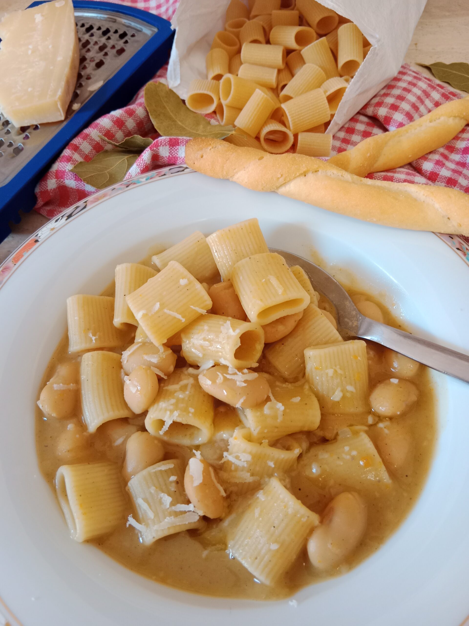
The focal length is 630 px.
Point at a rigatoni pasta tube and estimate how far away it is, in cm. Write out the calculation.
Pixel: (272, 533)
Edges: (253, 575), (288, 492)
Size in the image = √((288 − 253)² + (575 − 492)²) = 90 px
Physical size ≈ 2.9 cm
Distance = focal length × physical size / size in the image = 630 × 2.9 / 90 = 20.3 cm
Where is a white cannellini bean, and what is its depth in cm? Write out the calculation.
Pixel: (337, 531)
Edges: (317, 568), (357, 494)
Size in the image = √((357 − 317)² + (568 − 494)²) = 84 px
Physical size ≈ 2.7 cm
Distance = focal length × physical size / size in the image = 630 × 2.7 / 84 = 20.2 cm
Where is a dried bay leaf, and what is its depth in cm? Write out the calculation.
Pixel: (178, 115)
Edges: (144, 96), (222, 138)
Size in the image = √((222 − 144)² + (138 − 96)²) = 89 px
Physical size ≈ 4.4 cm
Distance = focal length × physical size / size in the image = 630 × 4.4 / 89 = 31.1 cm
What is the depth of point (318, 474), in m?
0.215
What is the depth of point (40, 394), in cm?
22.8
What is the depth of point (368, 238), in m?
0.251
